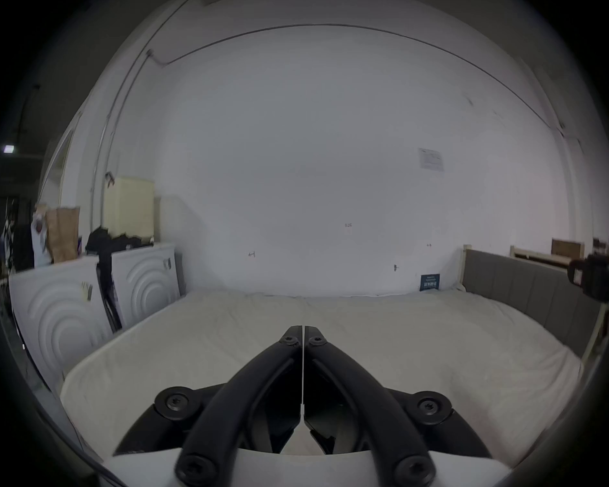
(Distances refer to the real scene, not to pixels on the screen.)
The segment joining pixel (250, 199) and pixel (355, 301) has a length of 95 cm.
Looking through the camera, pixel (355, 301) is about 103 cm away.
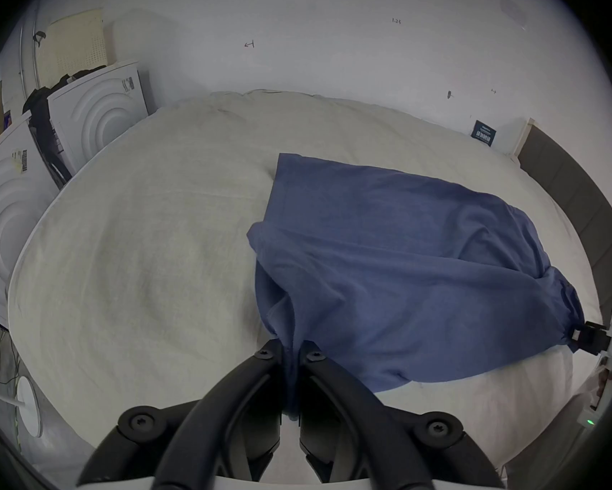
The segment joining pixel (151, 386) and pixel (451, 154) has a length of 80 cm.
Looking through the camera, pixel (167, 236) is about 22 cm away.
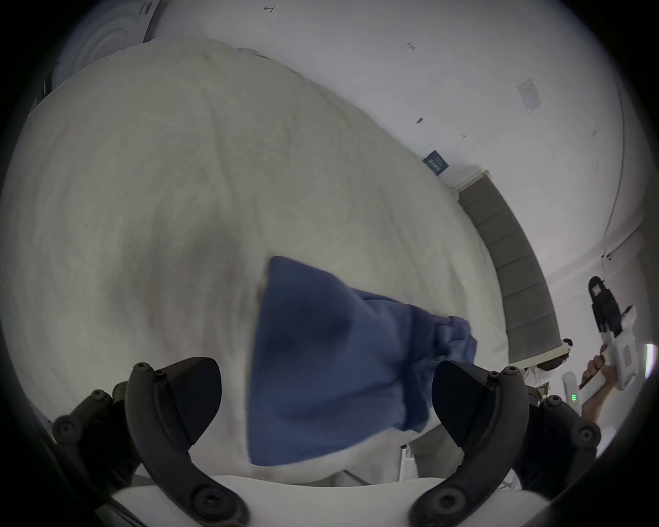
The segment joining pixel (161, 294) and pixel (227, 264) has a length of 6 cm.
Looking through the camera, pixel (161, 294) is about 11 cm away.
